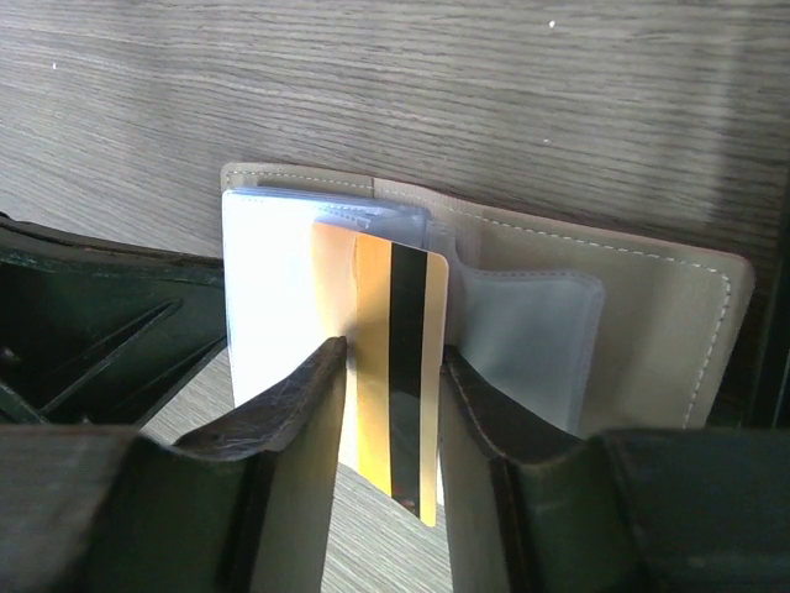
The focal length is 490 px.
### How far does the hand have to reach forward to get level with the tan-orange credit card near (379, 287), in inches?
Roughly 0.3 inches.

